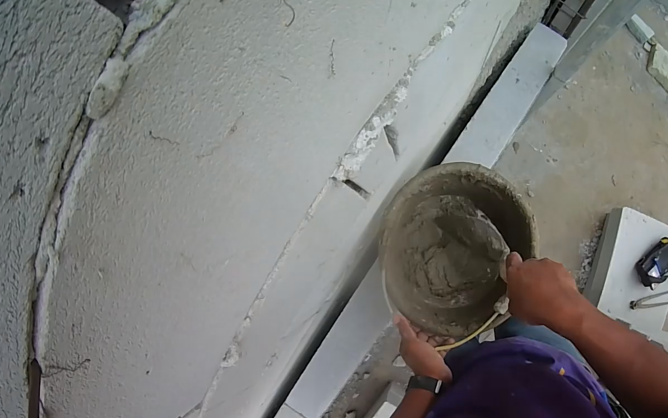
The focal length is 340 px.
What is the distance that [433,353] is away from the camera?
0.480 meters

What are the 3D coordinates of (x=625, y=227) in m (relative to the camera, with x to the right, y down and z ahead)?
(1.072, 0.038, 0.929)

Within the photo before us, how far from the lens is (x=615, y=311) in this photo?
0.920 metres

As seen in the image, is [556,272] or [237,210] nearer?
[237,210]

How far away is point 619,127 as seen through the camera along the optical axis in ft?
3.686

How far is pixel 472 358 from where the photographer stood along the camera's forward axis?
50.3 cm

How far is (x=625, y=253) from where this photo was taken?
92.6cm

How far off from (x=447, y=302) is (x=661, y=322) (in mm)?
1178

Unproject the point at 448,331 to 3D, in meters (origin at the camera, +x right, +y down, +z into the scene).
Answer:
(0.184, 0.200, 0.509)

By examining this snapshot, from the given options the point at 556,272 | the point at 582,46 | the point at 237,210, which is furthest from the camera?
the point at 582,46

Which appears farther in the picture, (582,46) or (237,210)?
(582,46)

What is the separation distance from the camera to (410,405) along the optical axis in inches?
17.18

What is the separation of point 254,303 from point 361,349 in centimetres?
53.1

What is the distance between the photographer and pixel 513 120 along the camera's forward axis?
0.691 metres

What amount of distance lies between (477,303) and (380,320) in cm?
23.8

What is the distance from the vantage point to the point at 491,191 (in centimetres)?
54.8

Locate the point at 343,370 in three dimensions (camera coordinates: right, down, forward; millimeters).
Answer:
(12, 376, 739)

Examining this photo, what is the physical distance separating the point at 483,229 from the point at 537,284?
0.186 meters

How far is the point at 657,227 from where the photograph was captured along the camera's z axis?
0.884m

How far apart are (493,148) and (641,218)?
83.0cm

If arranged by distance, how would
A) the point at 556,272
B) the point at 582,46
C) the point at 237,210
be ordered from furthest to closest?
the point at 582,46, the point at 556,272, the point at 237,210

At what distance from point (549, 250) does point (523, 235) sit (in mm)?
827
